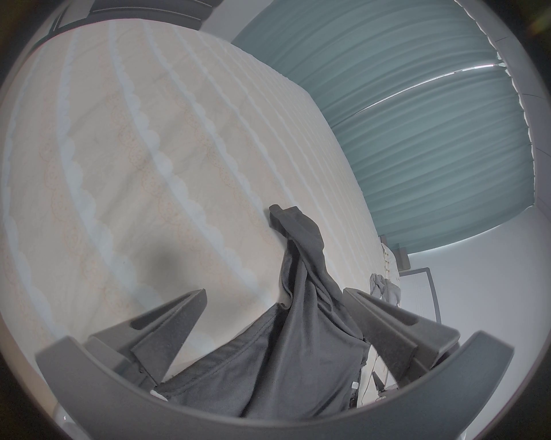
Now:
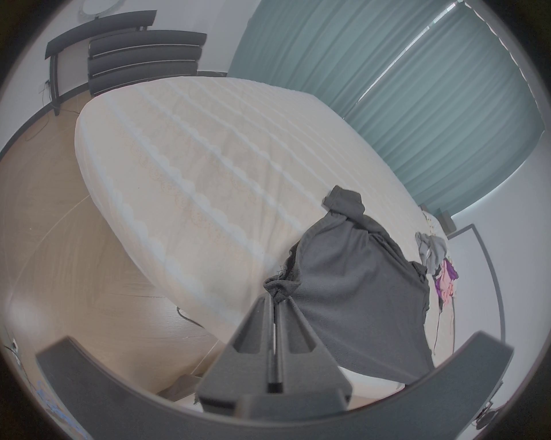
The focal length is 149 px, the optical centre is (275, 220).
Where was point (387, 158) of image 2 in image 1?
[363, 181]
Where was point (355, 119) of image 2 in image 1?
[345, 132]
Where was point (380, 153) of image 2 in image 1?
[358, 173]
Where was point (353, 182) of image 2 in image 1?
[315, 210]
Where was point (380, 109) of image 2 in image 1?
[372, 131]
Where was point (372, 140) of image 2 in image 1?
[354, 158]
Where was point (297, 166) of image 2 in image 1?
[214, 171]
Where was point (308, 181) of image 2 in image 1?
[224, 203]
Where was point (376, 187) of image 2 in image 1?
[344, 218]
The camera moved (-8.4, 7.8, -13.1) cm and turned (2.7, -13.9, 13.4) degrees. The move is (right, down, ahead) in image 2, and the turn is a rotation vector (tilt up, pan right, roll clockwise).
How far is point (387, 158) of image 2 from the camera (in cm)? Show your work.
In image 1: (363, 181)
Lens distortion: too large to triangulate
Depth by eye ≈ 127.1 cm
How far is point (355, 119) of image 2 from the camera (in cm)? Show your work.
In image 1: (345, 132)
Lens distortion: too large to triangulate
Depth by eye ≈ 121.4 cm
